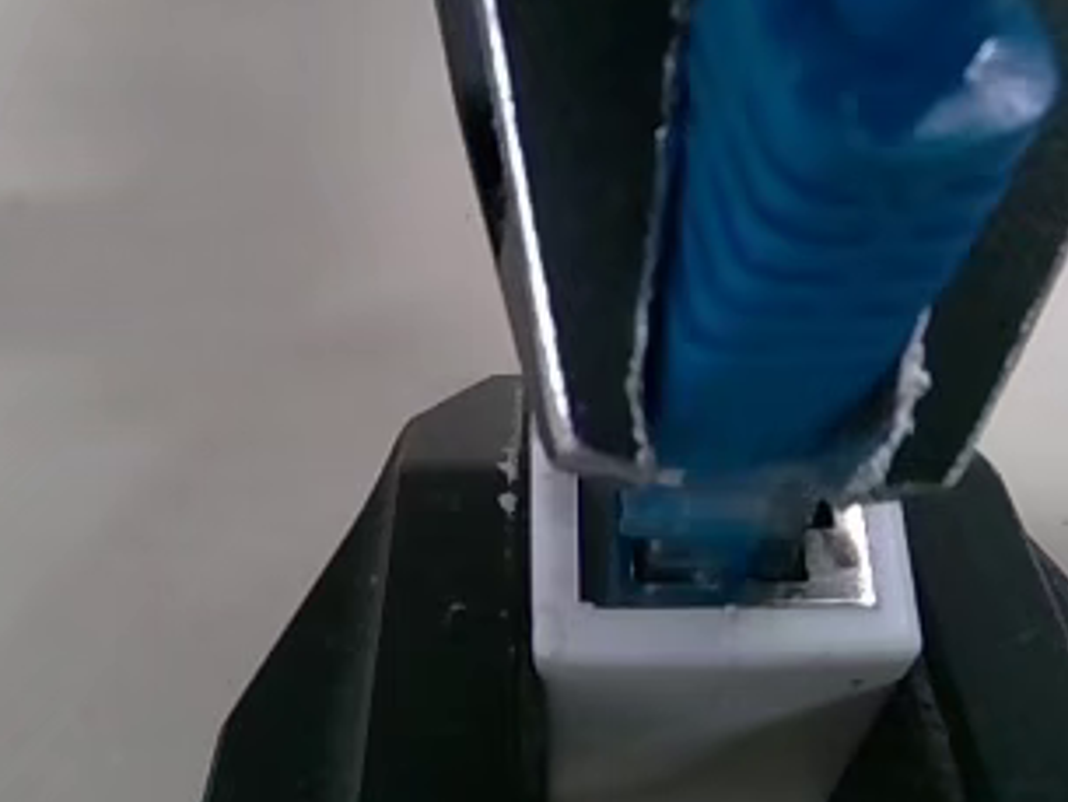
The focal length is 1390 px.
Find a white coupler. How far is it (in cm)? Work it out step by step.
Location: (716, 649)
Endpoints: (534, 654), (919, 654)
Apparent size = 919 - 534 = 385 px
Real size ~ 1.9 cm
Distance = focal length * real size / apparent size = 1390 * 1.9 / 385 = 6.9 cm
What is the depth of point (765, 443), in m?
0.06
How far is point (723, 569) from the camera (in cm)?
6.7
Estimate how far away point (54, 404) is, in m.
0.11
